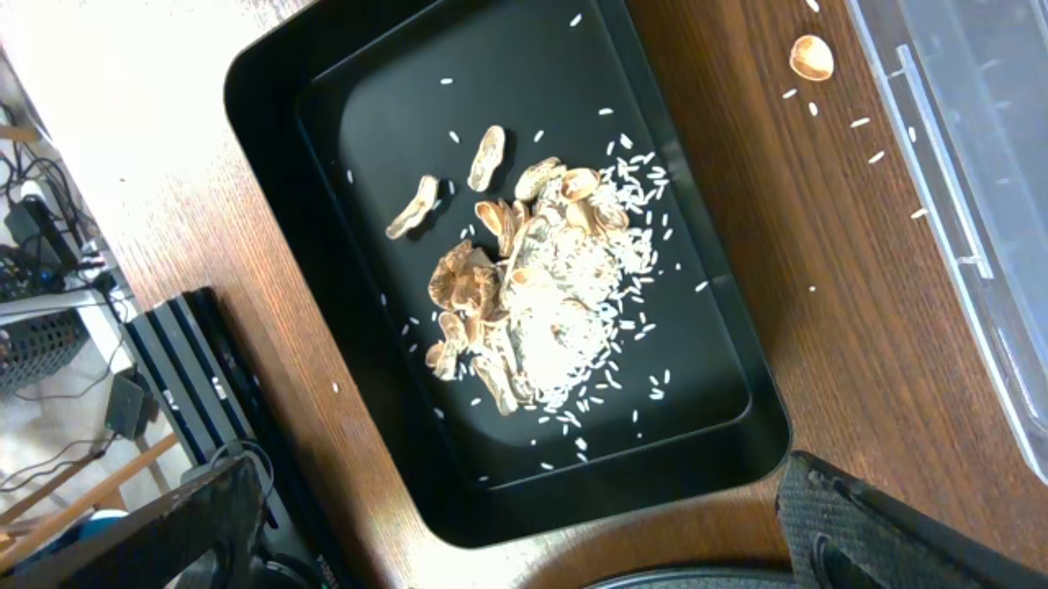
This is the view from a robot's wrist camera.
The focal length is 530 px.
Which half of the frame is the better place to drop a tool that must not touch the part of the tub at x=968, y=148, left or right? Left.
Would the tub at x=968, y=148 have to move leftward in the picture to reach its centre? Yes.
